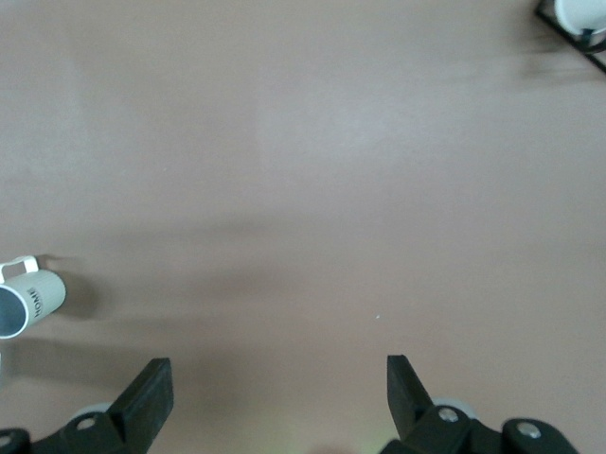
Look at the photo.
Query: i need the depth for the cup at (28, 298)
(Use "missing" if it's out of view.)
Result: 54.0 centimetres
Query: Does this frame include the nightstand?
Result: nope
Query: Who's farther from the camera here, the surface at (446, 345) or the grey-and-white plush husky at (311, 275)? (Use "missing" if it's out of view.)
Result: missing
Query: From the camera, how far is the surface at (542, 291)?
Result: 63.9 centimetres
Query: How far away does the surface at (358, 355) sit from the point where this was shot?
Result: 65.6 centimetres
